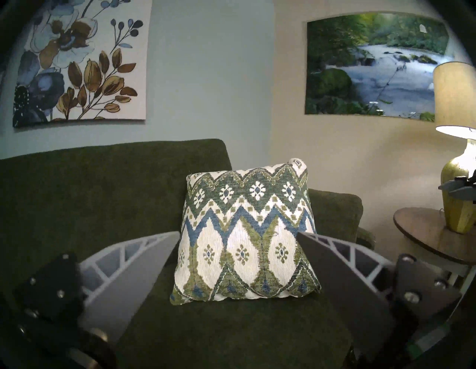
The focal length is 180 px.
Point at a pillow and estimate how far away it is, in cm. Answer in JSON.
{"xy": [245, 232], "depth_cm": 41.2}
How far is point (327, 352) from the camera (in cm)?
30.8
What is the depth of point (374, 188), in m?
1.257
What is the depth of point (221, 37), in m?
1.113
